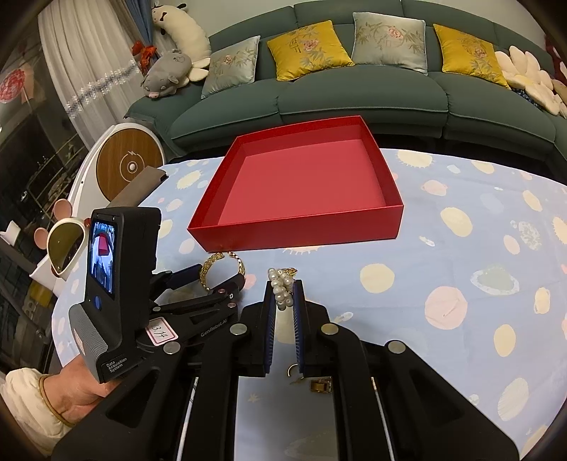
What's the as-the-crow-flies distance from the green sofa near (x=354, y=96) to the spot at pixel (x=346, y=65), in cm? A rough figure will do. Don't use digits.

thirty-nine centimetres

what is distance of the green sofa near (x=354, y=96) to the camera
Give it in cm. A rough figure will do. Don't use digits.

sixty-seven centimetres

Depth to the spot at pixel (x=225, y=282), please. Give it in cm. A rough figure will do. Don't use digits.

twenty centimetres

What's the camera's distance to the small gold clasp near (x=321, y=385), in cm? A rough figure will do. Don't use digits.

fourteen centimetres

At what distance from the camera does the spot at pixel (x=208, y=286) appear, in cm? A rough figure will do. Don't use digits.

twenty-four centimetres

Out of the spot at pixel (x=346, y=65) and the spot at pixel (x=204, y=50), which is closer in?

the spot at pixel (x=346, y=65)

Can you tell how far the spot at pixel (x=314, y=402) is from the camera, in cm? A rough figure will do. Don't use digits.

fourteen centimetres

